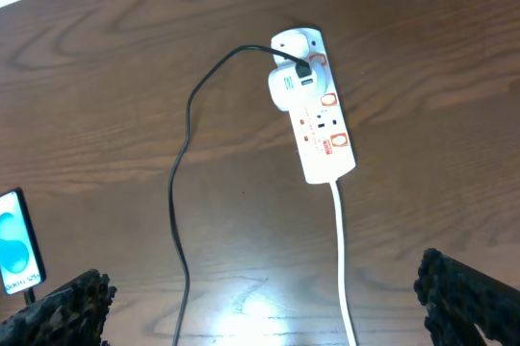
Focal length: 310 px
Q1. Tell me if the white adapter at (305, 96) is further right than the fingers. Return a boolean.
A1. True

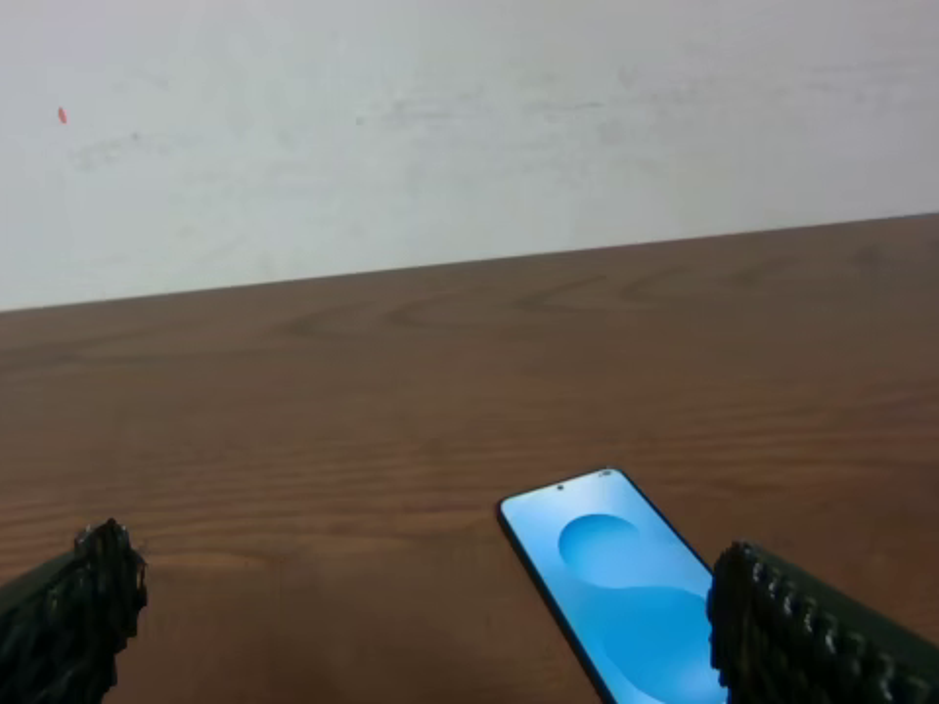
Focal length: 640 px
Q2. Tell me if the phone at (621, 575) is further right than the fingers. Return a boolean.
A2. True

